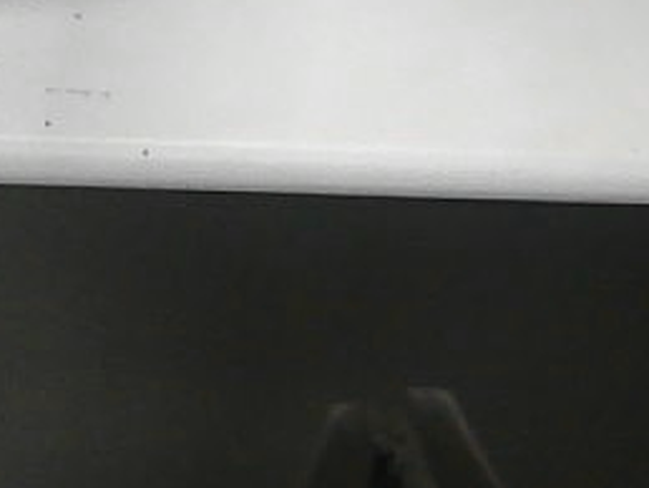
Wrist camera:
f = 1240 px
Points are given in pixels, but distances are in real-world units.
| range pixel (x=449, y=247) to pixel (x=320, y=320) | 5.1 inches |
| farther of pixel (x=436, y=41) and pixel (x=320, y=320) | pixel (x=320, y=320) |
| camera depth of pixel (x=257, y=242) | 41.8 inches |
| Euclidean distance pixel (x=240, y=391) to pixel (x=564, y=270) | 11.8 inches |
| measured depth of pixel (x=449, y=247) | 42.8 inches |
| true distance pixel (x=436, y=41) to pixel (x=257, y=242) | 27.1 inches |
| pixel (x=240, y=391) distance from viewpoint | 42.2 inches |
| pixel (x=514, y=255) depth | 42.6 inches |
